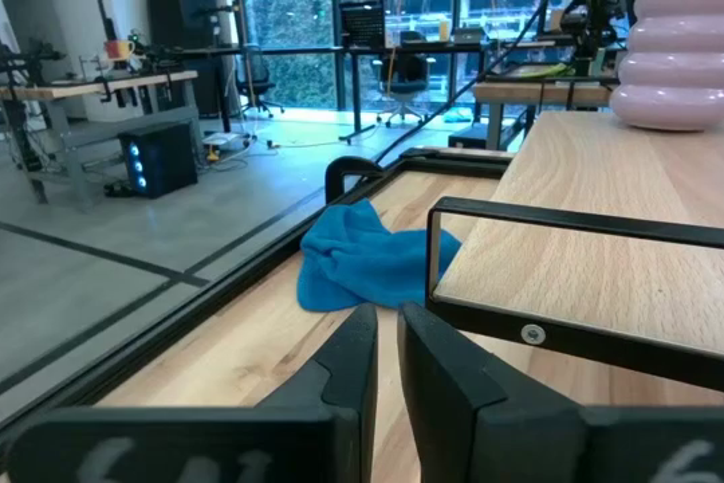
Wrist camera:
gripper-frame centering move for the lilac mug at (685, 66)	right 9.9in / up 2.9in
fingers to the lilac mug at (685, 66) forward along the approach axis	10.3in
